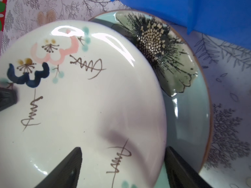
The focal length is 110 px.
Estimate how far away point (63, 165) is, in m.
0.072
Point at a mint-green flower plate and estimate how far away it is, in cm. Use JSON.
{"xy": [187, 114], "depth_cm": 9.2}
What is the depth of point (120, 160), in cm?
10.7
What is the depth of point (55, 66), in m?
0.129
